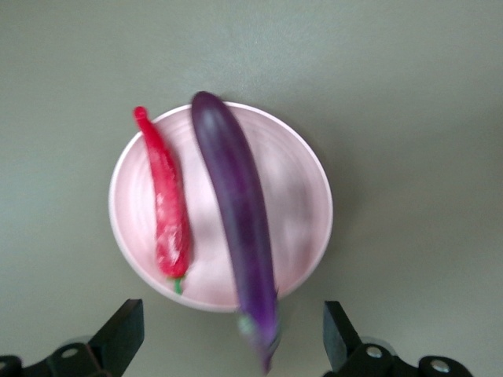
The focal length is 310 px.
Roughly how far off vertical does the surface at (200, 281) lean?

64°

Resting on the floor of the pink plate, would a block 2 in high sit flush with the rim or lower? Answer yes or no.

no

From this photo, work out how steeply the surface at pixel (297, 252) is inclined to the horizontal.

27°

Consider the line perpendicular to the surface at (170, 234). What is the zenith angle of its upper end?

10°

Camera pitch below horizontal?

73°

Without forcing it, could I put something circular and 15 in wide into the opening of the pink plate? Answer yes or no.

no

